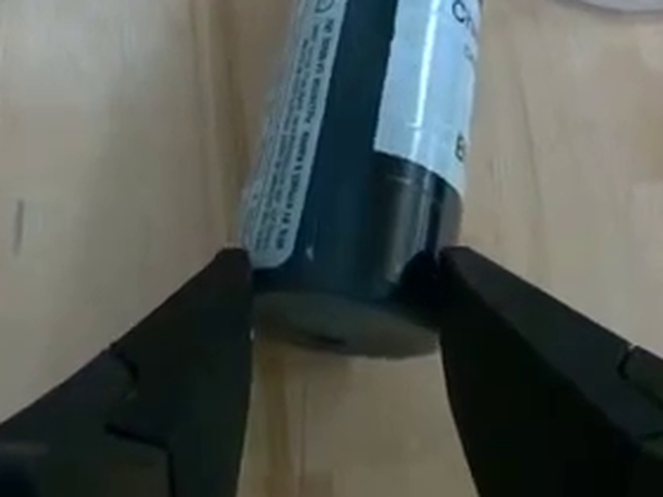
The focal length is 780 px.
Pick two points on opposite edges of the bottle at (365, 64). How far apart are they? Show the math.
Real size ≈ 3.0 cm
Edge pixels: (284, 50), (471, 84)
Size in pixels = √((471 − 284)² + (84 − 50)²) = 190 px
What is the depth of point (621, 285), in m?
0.140
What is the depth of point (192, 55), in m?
0.152
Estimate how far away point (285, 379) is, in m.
0.128
